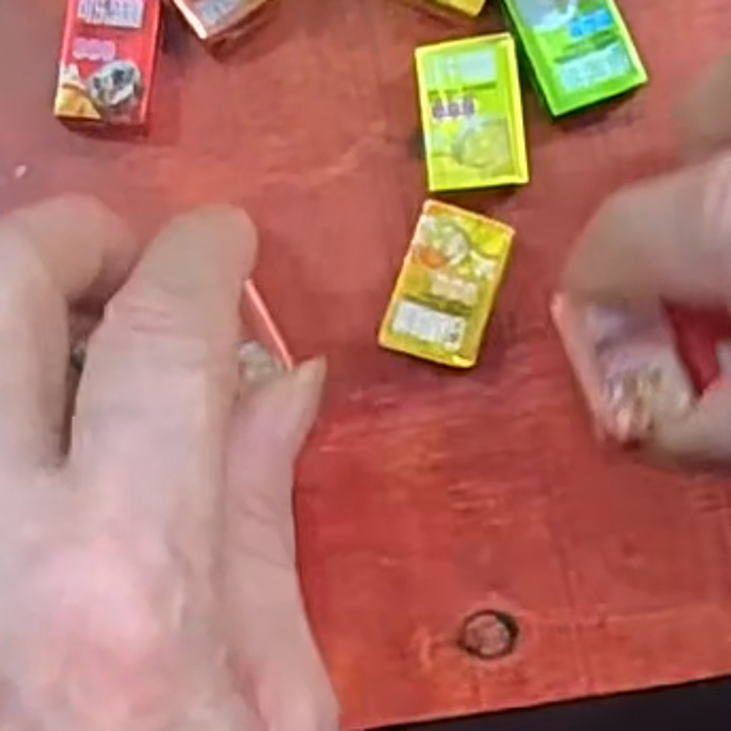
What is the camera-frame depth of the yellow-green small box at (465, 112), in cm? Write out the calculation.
Edge pixels: (465, 37), (480, 189)
Real size parallel to the image plane ≈ 2.6 cm
Size in the image = sqrt((480 - 465)^2 + (189 - 37)^2) = 153 px
Focal length ≈ 1210 px
Distance = focal length * real size / size in the image = 1210 * 2.6 / 153 = 20.6 cm
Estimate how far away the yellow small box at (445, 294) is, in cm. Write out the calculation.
Edge pixels: (472, 211), (422, 359)
Real size parallel to the image plane ≈ 2.7 cm
Size in the image = sqrt((472 - 422)^2 + (359 - 211)^2) = 156 px
Distance = focal length * real size / size in the image = 1210 * 2.7 / 156 = 20.9 cm
